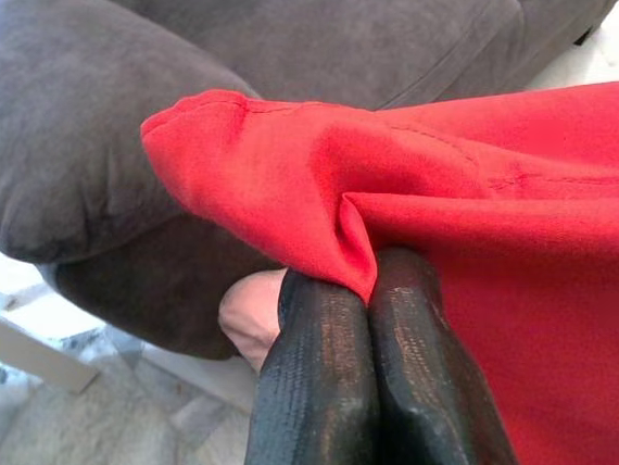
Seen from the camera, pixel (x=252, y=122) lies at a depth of 8 centimetres.
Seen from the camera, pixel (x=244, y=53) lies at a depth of 58 centimetres.
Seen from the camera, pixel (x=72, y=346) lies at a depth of 89 centimetres.
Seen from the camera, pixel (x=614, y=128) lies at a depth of 11 centimetres.
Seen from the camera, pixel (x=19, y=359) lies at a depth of 70 centimetres.
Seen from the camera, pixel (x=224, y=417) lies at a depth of 78 centimetres.
